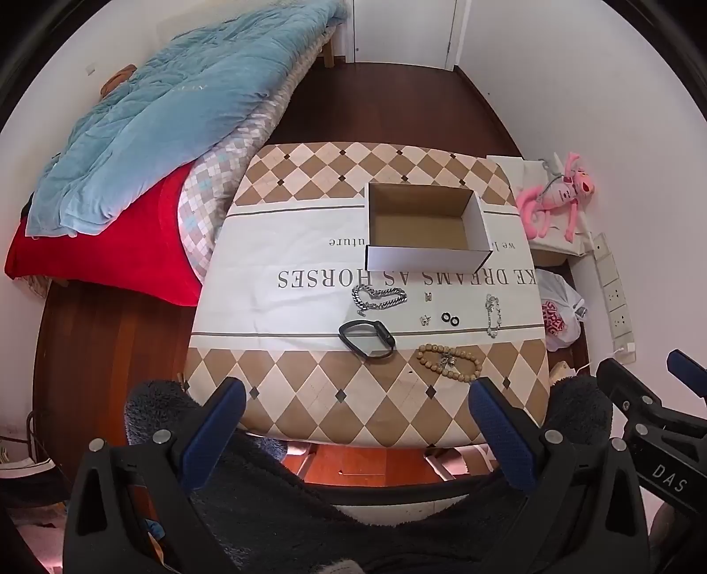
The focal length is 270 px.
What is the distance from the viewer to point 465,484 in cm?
32.4

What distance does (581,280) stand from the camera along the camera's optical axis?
2.436ft

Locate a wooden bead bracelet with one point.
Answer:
(450, 360)

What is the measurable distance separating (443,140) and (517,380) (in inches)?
51.80

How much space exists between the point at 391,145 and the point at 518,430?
0.59 meters

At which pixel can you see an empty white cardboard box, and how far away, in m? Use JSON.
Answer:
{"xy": [423, 261], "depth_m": 0.374}

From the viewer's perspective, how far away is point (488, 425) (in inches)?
3.48

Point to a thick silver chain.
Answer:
(378,297)

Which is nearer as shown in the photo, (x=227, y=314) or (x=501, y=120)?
(x=227, y=314)

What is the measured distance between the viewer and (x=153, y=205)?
416 mm

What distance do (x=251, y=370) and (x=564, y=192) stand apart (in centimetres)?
105.2

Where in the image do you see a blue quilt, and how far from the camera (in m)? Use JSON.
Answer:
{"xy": [176, 102], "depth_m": 0.382}

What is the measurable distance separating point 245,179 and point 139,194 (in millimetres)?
240

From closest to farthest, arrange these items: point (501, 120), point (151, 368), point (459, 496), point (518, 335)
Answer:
point (459, 496)
point (518, 335)
point (151, 368)
point (501, 120)

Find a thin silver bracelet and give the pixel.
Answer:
(493,315)

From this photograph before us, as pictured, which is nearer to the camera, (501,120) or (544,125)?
(544,125)

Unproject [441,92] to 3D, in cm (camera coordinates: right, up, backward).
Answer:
(62.1, 148.6, -144.7)

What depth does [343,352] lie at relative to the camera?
364 mm

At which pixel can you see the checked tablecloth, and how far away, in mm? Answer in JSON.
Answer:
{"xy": [309, 389], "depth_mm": 345}

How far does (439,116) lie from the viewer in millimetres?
1303

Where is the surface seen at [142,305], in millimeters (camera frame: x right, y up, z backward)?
(-870, -24, -857)

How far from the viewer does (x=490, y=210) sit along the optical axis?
45.5 cm

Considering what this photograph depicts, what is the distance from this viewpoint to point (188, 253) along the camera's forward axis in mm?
482
